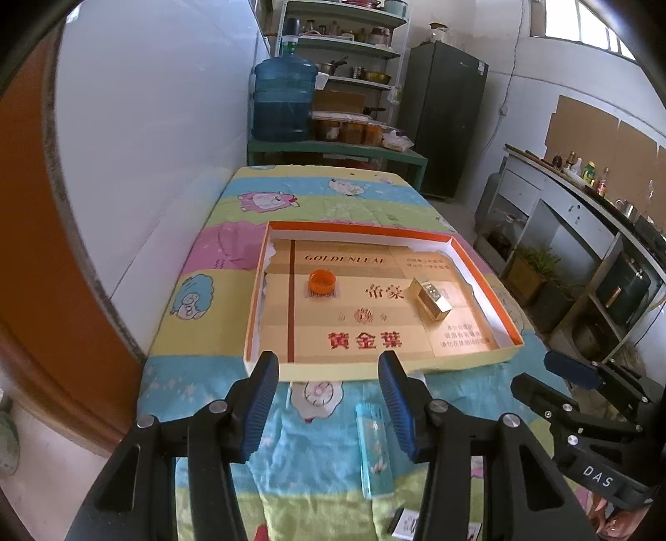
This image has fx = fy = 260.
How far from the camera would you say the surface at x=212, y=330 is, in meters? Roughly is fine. roughly 0.24 meters
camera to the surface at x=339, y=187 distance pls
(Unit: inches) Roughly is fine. roughly 23 inches
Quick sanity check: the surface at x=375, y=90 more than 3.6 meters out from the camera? no
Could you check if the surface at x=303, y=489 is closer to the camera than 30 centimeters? yes
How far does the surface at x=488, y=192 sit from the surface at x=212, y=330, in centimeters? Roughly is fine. roughly 193 centimeters
